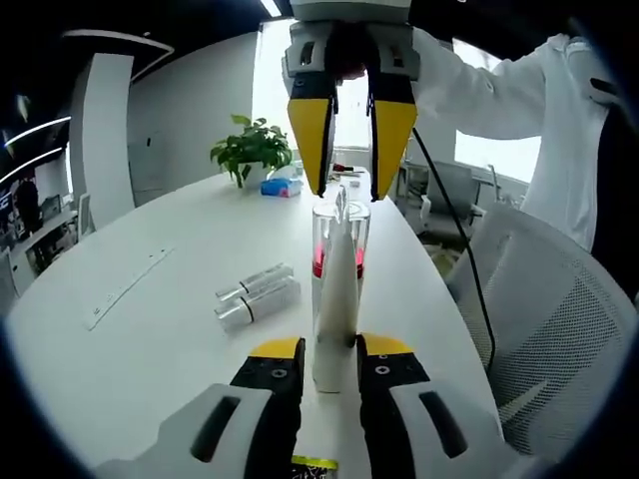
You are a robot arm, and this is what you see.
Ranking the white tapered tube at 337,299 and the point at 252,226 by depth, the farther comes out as the point at 252,226.
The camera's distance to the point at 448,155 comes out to 2.072 metres.
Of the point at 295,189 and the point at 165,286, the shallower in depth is the point at 165,286.
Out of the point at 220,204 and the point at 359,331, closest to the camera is the point at 359,331.
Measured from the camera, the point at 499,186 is 1.968 metres away.
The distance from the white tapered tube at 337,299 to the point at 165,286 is 0.352 metres.
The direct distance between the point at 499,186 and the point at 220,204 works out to 2.998 metres.
